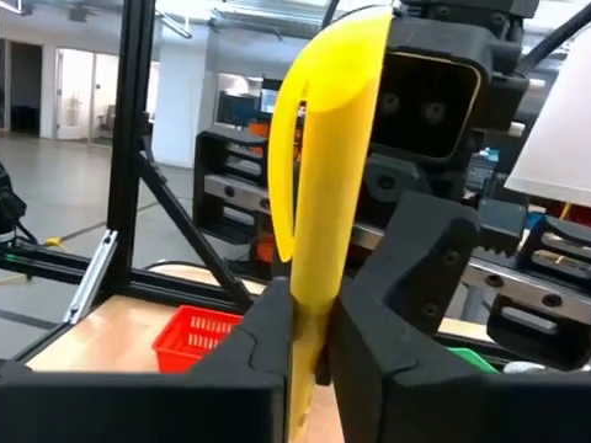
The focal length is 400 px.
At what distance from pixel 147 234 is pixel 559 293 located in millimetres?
3420

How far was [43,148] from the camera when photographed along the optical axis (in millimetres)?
5130

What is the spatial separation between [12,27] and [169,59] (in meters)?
1.934

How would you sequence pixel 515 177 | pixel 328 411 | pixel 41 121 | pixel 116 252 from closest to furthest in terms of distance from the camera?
pixel 328 411 → pixel 515 177 → pixel 116 252 → pixel 41 121

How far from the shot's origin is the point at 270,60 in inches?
198.41

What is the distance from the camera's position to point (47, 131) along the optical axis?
4837 millimetres

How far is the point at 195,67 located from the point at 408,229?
5.389 meters

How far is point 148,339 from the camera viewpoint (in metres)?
0.526

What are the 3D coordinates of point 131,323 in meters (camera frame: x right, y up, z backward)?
(-0.238, -0.146, -0.553)

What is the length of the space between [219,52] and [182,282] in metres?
4.923

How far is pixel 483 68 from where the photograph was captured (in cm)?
15.3

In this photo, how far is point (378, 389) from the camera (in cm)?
6.8

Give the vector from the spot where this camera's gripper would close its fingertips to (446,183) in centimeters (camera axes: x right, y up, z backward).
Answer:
(6.3, 3.6, -6.8)

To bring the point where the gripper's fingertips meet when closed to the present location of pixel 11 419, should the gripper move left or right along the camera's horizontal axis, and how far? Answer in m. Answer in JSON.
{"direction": "left", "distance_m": 0.028}

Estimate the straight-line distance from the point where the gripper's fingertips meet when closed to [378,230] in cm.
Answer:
7.7

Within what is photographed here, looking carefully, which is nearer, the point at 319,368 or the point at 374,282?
the point at 319,368

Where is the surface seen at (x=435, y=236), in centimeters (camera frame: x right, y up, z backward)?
(4.8, -0.5, -14.3)

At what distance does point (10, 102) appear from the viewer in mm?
4739

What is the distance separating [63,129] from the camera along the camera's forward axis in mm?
4881

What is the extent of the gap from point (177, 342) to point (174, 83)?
5096 mm

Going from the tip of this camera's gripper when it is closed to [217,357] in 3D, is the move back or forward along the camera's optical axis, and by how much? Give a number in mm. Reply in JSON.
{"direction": "back", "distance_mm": 48}

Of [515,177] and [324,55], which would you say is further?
[515,177]

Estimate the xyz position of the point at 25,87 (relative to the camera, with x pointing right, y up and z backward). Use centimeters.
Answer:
(-341.2, 168.8, -473.0)

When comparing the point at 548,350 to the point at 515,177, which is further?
the point at 515,177

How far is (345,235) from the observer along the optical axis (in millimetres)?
83

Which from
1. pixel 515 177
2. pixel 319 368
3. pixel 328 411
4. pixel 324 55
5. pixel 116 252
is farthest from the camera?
pixel 116 252

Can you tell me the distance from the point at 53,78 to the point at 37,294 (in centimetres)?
383.9
